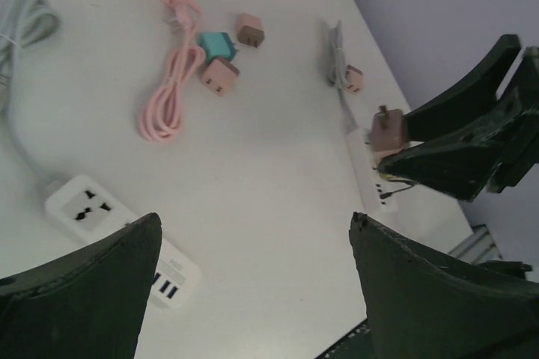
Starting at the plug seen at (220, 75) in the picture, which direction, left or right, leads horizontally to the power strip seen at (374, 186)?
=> right
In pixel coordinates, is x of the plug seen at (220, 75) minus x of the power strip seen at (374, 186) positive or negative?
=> negative
